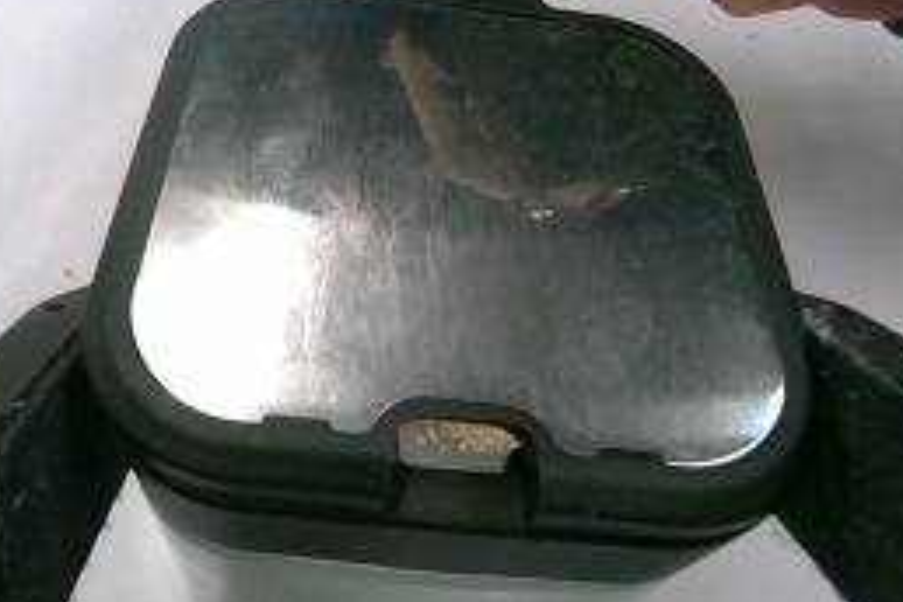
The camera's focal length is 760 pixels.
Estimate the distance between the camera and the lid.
3.0 inches
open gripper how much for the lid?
2.8 inches
